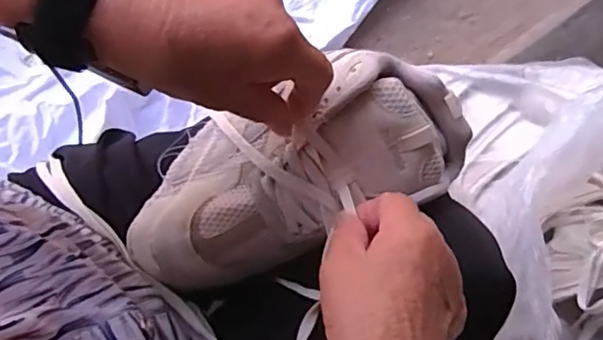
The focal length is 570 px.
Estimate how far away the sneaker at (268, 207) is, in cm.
38.8
